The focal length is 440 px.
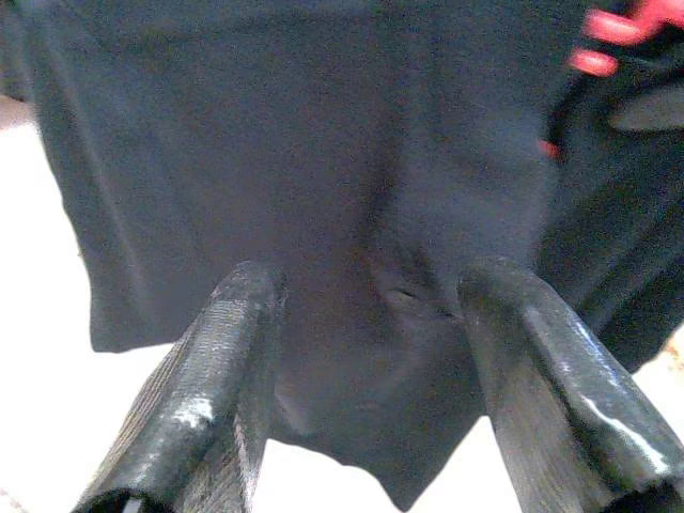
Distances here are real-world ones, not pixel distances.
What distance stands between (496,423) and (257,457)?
41 millimetres

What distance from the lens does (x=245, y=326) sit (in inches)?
2.65

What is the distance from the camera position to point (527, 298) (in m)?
0.073

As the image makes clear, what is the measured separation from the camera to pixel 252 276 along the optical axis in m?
0.083

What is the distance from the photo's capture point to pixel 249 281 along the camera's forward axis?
0.080m

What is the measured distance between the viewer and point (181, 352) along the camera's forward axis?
0.062 metres

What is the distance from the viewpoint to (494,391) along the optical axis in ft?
0.252

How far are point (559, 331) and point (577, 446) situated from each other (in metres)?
0.016

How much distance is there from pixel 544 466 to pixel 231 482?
44 mm

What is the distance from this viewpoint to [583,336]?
0.064 m

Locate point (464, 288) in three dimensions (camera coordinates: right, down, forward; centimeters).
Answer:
(2.7, 0.7, 9.8)

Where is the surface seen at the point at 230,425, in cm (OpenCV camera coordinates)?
(-1.6, 2.3, 5.7)

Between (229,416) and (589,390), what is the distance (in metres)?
0.048

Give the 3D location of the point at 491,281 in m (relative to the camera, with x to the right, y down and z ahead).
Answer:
(0.029, 0.005, 0.086)

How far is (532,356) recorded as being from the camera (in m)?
0.066

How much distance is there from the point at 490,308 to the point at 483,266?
1.2cm

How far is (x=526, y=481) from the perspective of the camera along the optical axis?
0.065 metres
